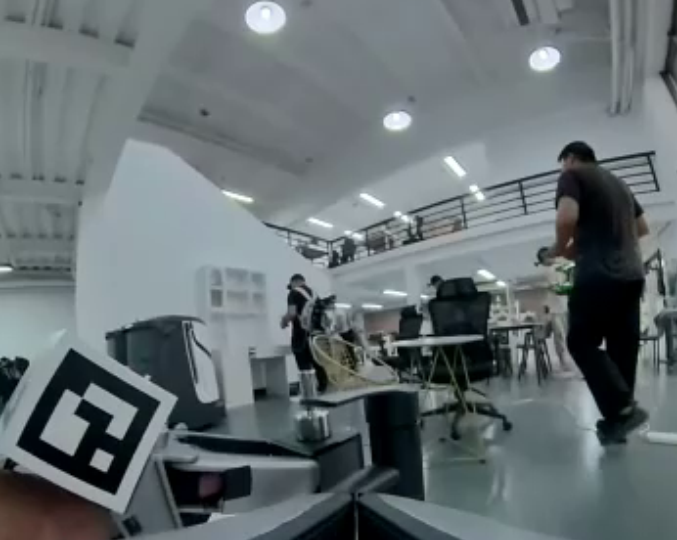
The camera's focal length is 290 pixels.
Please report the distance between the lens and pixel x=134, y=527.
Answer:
From where the picture was taken, pixel x=134, y=527 is about 0.09 meters away.
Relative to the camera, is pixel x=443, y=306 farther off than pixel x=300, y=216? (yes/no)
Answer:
No.
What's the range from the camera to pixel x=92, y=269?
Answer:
The depth of pixel x=92, y=269 is 2.57 meters.
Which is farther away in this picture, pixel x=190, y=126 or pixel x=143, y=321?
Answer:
Comparing pixel x=190, y=126 with pixel x=143, y=321, the object at greater depth is pixel x=190, y=126.
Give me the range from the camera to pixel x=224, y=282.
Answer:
The distance between the lens and pixel x=224, y=282 is 4.01 meters.
